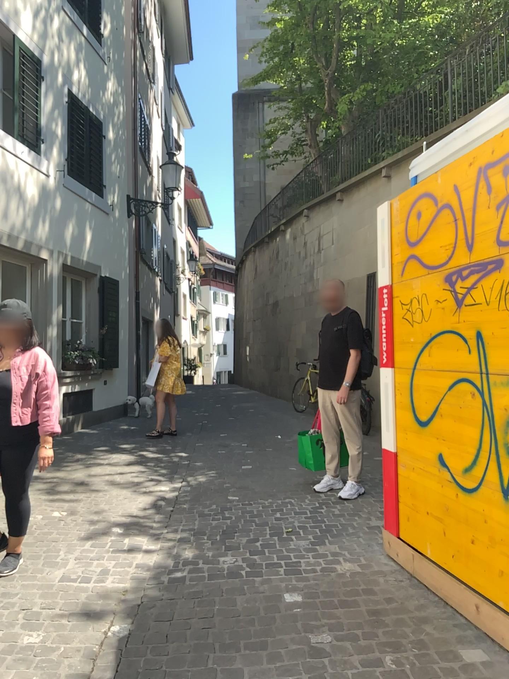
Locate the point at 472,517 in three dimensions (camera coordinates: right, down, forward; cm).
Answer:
(100, 83, 262)

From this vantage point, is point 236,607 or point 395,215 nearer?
point 236,607

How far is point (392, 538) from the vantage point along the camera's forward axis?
11.1 feet

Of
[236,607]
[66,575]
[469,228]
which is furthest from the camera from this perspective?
[66,575]

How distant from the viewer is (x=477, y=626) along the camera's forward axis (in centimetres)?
251

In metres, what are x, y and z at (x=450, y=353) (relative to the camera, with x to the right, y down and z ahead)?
(0.96, 0.07, 2.78)

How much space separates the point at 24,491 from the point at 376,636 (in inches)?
82.7

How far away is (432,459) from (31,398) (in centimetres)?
224

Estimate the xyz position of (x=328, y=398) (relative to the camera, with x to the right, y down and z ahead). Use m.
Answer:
(0.64, 0.53, 4.98)

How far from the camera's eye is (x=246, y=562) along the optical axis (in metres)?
3.40

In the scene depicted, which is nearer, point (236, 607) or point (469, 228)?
point (469, 228)

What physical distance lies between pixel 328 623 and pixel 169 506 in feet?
7.31

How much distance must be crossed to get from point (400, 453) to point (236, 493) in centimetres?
202

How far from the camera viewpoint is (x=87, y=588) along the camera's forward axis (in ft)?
10.2

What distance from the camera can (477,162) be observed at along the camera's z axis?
2496 millimetres

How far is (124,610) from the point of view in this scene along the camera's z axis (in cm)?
285

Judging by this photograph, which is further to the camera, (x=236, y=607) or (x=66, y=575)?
(x=66, y=575)

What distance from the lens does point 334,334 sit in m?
4.90

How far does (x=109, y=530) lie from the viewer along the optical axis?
4.04 metres

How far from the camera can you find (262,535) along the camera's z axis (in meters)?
3.85

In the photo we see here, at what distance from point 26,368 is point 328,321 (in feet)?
8.51

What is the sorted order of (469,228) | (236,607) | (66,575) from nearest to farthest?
(469,228)
(236,607)
(66,575)

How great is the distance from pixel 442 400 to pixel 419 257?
2.59ft
